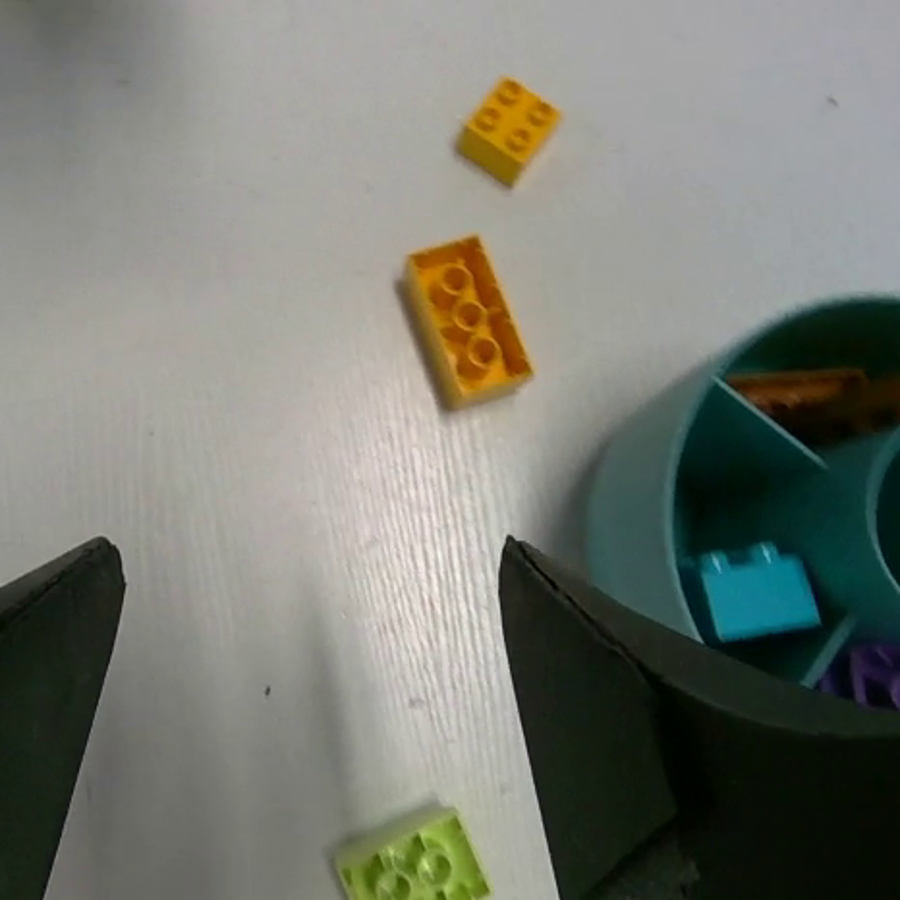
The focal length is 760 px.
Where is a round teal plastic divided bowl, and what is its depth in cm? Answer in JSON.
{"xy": [698, 474], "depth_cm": 27.2}
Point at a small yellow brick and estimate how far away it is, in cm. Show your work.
Pixel: (508, 126)
Edges: (481, 164), (534, 95)
Size in pixels = sqrt((534 - 481)**2 + (164 - 95)**2) = 87 px
True size ~ 3.6 cm
Distance = focal length * true size / size in pixels = 760 * 3.6 / 87 = 31.4 cm
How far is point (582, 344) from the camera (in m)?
0.326
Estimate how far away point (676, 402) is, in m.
0.237
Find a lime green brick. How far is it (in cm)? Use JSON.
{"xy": [410, 873], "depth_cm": 26.5}
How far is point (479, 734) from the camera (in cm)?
29.6
